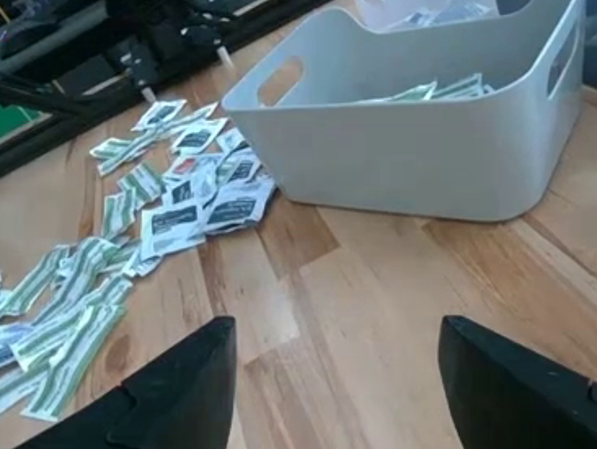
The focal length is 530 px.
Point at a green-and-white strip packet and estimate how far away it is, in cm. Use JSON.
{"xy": [15, 304], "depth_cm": 41.9}
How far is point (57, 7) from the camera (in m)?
1.04
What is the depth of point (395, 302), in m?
0.27
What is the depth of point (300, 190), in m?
0.36
